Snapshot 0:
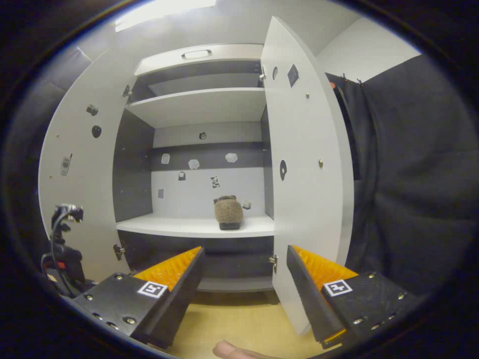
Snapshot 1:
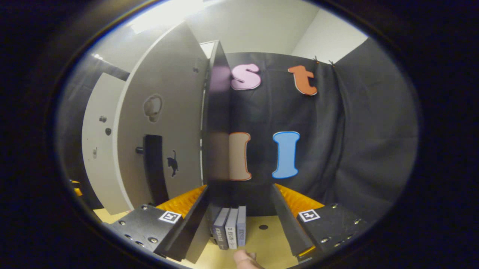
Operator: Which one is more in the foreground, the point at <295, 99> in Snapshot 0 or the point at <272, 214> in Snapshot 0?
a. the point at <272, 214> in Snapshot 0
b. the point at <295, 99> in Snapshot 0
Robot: b
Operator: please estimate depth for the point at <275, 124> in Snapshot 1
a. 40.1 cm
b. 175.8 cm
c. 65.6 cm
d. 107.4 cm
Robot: c
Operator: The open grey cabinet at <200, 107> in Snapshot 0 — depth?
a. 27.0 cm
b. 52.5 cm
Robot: b
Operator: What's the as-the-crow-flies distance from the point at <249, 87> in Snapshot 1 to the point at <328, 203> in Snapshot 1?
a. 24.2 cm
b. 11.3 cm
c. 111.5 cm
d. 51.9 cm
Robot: c
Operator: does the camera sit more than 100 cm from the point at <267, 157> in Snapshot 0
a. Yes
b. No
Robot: b
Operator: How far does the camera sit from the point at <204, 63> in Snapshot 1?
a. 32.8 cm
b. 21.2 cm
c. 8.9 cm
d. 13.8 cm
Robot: a
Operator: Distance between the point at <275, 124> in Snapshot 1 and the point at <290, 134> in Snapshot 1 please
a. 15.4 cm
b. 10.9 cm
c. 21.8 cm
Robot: b
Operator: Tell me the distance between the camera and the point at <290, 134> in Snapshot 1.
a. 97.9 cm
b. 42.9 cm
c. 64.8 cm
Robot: c
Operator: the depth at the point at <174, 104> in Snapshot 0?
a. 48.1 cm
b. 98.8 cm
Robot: a
